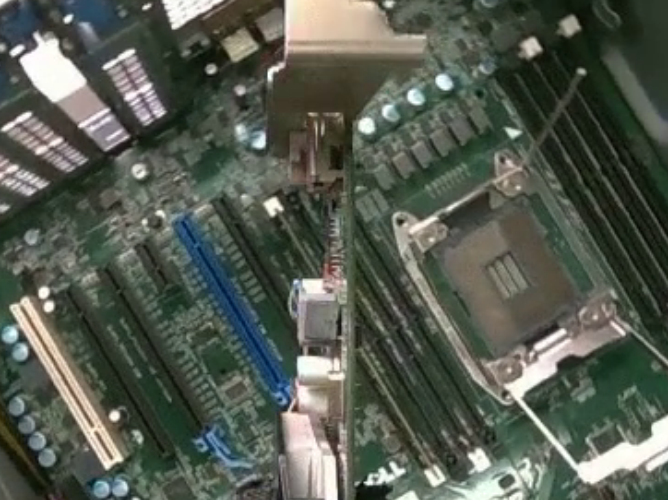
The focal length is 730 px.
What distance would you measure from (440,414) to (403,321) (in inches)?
1.79

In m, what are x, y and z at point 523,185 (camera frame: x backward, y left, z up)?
(-0.350, -0.088, 0.030)

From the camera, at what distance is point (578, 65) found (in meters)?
0.35

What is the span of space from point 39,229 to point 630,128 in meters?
0.28

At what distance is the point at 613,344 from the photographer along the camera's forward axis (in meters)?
0.34

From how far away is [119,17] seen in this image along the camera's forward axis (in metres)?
0.23

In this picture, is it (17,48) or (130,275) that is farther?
(130,275)

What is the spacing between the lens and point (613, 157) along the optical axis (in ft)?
1.16

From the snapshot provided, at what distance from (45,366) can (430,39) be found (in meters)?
0.23

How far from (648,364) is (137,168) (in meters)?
0.26

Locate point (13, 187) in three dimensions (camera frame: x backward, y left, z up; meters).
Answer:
(-0.299, 0.136, 0.027)

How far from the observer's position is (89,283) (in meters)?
0.33

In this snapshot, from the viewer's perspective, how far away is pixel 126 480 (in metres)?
0.32

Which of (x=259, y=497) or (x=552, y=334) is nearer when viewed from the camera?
(x=259, y=497)

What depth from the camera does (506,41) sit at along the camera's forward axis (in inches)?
13.84

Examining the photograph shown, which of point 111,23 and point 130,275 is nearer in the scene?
point 111,23

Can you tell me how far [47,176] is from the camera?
0.31 meters

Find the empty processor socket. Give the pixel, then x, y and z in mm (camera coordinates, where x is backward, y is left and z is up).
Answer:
[506, 281], at (-347, -80, -15)

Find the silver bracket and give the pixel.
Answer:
[334, 52]

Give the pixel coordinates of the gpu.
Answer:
(314, 401)
